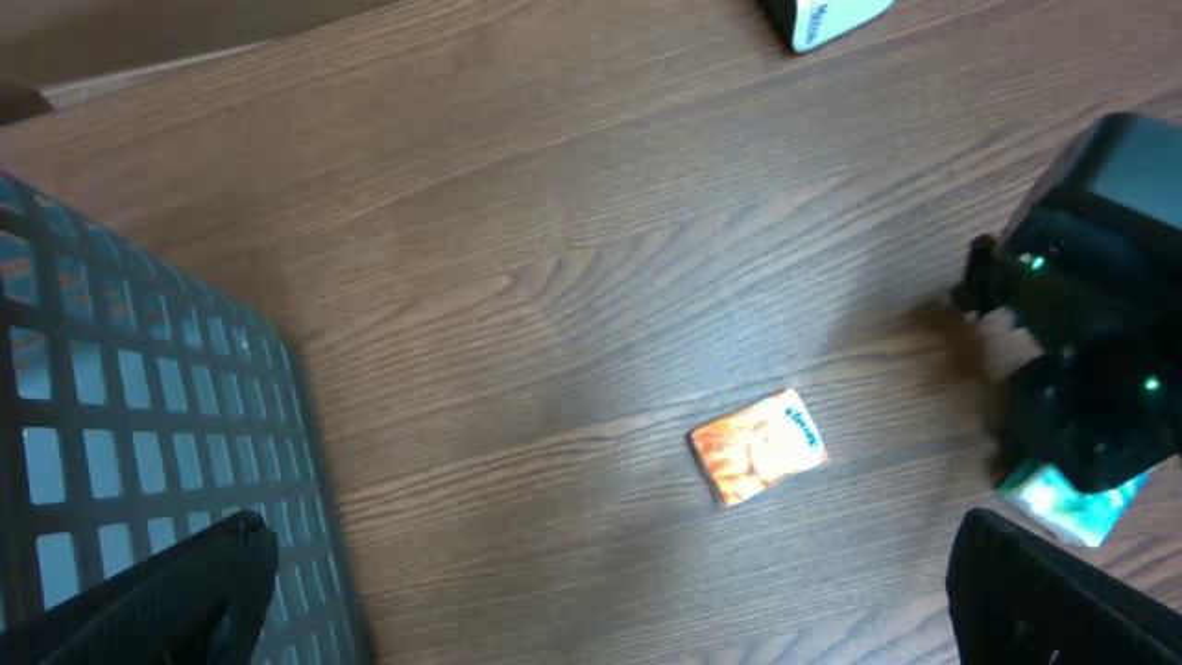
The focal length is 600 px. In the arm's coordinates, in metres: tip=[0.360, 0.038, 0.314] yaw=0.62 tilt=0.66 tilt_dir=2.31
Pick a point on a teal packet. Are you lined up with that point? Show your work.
Teal packet: at (1081, 516)
Going straight down, the gripper lands at: (631, 476)
Error right in the image: about 0.260 m
Error up in the image: about -0.017 m
Image right, in the arm's axes = (cos(yaw), sin(yaw)) = (cos(0.62), sin(0.62)) = (0.814, 0.581)
Image up, in the arm's axes = (-sin(yaw), cos(yaw)) = (-0.581, 0.814)
Move = error right * image right + error up * image up = 0.260 * (0.814, 0.581) + (-0.017) * (-0.581, 0.814) = (0.222, 0.137) m
Target = tip + move = (0.360, 0.038) + (0.222, 0.137) = (0.582, 0.175) m
Length of the move = sqrt(0.222^2 + 0.137^2) = 0.261 m
Lined up (within 0.02 m)? 0.261 >= 0.02, so no
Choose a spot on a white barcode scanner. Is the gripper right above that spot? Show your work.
White barcode scanner: at (822, 26)
Going straight down, the gripper lands at: (631, 476)
Error right in the image: about 0.137 m
Error up in the image: about 0.315 m
Image right, in the arm's axes = (cos(yaw), sin(yaw)) = (cos(0.62), sin(0.62)) = (0.814, 0.581)
Image up, in the arm's axes = (-sin(yaw), cos(yaw)) = (-0.581, 0.814)
Move = error right * image right + error up * image up = 0.137 * (0.814, 0.581) + 0.315 * (-0.581, 0.814) = (-0.071, 0.336) m
Target = tip + move = (0.360, 0.038) + (-0.071, 0.336) = (0.289, 0.374) m
Length of the move = sqrt((-0.071)^2 + 0.336^2) = 0.343 m
Lined up (within 0.02 m)? 0.343 >= 0.02, so no
